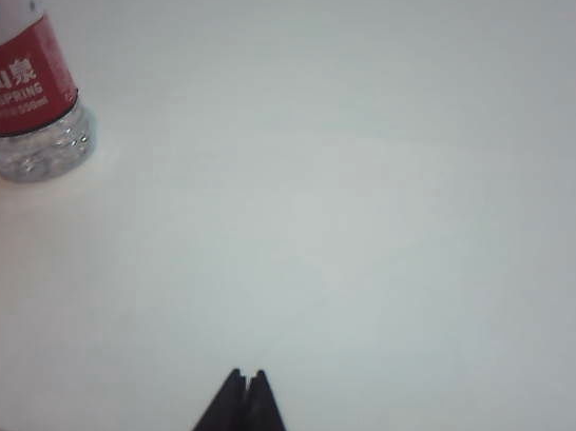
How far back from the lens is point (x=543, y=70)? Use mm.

about 372 millimeters

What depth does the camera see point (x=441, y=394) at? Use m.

about 0.195 meters

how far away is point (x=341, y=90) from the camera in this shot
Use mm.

about 366 millimeters

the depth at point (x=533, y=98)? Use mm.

about 343 millimeters

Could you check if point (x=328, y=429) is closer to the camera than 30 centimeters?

yep

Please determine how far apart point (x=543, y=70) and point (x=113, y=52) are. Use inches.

about 14.3 inches

